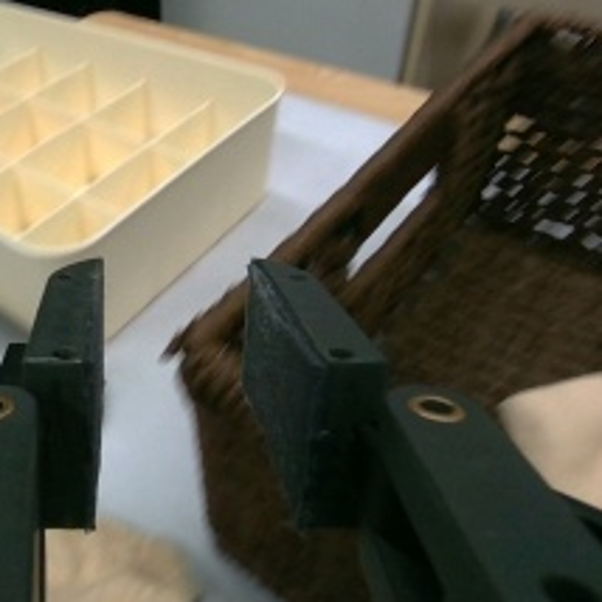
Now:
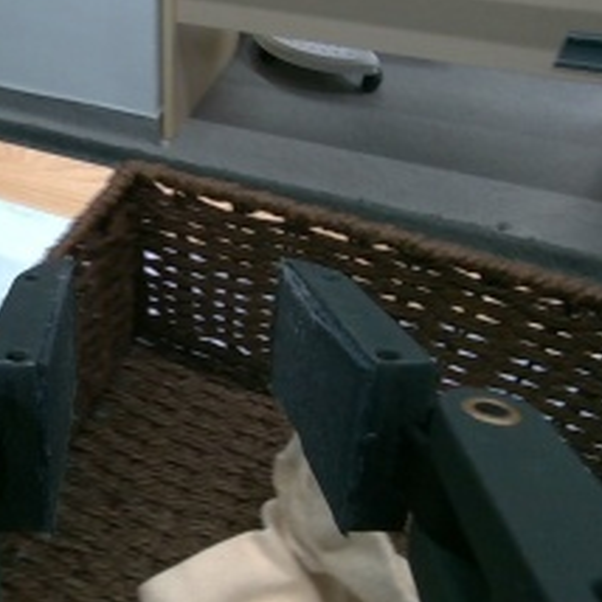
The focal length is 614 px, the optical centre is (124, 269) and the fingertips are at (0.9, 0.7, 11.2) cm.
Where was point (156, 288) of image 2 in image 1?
[506, 163]
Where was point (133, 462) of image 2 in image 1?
[471, 317]
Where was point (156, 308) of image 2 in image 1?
[497, 187]
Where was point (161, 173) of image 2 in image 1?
[573, 18]
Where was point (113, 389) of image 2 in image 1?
[443, 256]
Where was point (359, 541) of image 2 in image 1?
out of view
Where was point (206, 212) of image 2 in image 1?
out of view
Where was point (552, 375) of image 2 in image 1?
out of view
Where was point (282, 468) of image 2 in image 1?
out of view
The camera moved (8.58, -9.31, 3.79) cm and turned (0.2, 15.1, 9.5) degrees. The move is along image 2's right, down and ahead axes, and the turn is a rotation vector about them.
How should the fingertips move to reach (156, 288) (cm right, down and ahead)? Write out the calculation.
Same point in image 1: (506, 163)
Lens distortion: small
Corrected for the turn = (506, 163) rotated by (-0.2, -15.1, -9.5) degrees = (291, 134)
Parallax in y = 134 − 288 = -154 px
Pixels from centre = 134 − 269 = -135 px
Depth = (focal length × move down − pixels from centre × move ahead) / parallax = (614 × (-9.31) − (-135) × 3.79) / (-154) = (-5716.34 − (-511.65)) / (-154) = -5204.69 / (-154) = 33.8 cm
Right of the camera = (x − centre x) × depth / focal length = (156 − 124) × 33.8 / 614 = 1.8 cm
Down from the camera = (y − centre y) × depth / focal length = (288 − 269) × 33.8 / 614 = 1.0 cm
From the fingertips = (right, down, depth) − fingertips = (1.8, 1.0, 33.8) − (0.9, 0.7, 11.2) = (0.9, 0.3, 22.6) cm
Between the fingers? no
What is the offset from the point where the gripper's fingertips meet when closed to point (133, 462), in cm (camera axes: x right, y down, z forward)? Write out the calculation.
Same point in image 1: (471, 317)
Lens distortion: small
Corrected for the turn = (471, 317) rotated by (-0.2, -15.1, -9.5) degrees = (285, 275)
Parallax in y = 275 − 462 = -187 px
Pixels from centre = 275 − 269 = 6 px
Depth = (focal length × move down − pixels from centre × move ahead) / parallax = (614 × (-9.31) − 6 × 3.79) / (-187) = (-5716.34 − 22.74) / (-187) = -5739.08 / (-187) = 30.7 cm
Right of the camera = (x − centre x) × depth / focal length = (133 − 124) × 30.7 / 614 = 0.5 cm
Down from the camera = (y − centre y) × depth / focal length = (462 − 269) × 30.7 / 614 = 9.6 cm
From the fingertips = (right, down, depth) − fingertips = (0.5, 9.6, 30.7) − (0.9, 0.7, 11.2) = (-0.4, 8.9, 19.5) cm
Between the fingers? no
